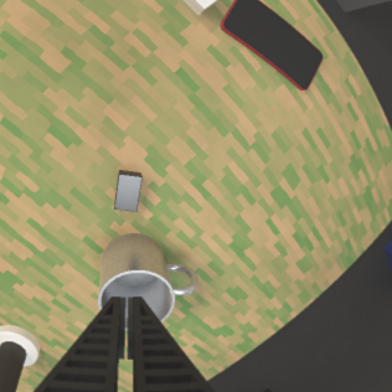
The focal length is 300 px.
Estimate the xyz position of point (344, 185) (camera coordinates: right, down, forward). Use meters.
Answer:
(0.244, -0.023, 0.449)

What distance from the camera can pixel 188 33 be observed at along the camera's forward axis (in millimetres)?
329

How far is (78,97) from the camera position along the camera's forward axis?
320 millimetres

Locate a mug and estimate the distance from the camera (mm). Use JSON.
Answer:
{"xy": [140, 259], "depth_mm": 321}

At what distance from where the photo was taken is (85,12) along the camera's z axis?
0.955ft

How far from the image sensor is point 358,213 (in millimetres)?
474

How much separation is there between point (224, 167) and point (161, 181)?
84 mm

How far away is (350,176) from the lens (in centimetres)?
44.7

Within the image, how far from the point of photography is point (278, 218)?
43.5 cm

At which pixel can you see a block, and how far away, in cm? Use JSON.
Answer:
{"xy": [128, 190], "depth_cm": 34.4}

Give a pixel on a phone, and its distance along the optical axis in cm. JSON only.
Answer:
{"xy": [272, 40], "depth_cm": 34.7}

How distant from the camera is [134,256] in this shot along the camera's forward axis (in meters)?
0.327

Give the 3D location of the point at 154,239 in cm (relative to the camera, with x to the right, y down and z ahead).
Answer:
(-5.6, 6.0, 39.7)

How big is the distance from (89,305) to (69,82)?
32.0 centimetres

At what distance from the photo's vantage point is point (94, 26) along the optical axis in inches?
11.79
